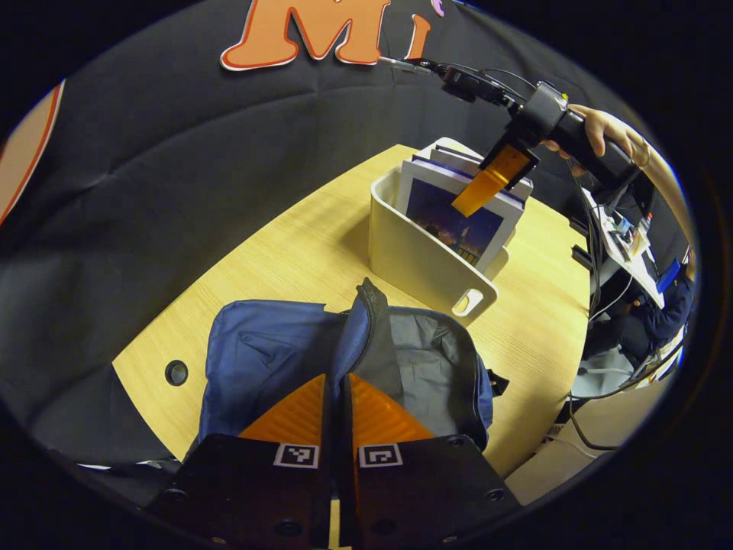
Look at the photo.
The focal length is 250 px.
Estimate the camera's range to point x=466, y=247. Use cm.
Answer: 32.1 cm
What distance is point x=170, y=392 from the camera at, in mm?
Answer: 274 mm
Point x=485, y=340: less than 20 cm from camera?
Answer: no
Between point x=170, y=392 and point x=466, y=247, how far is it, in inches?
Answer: 21.7 in
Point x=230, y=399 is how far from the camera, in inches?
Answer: 9.3 in
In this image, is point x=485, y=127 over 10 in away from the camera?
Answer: yes
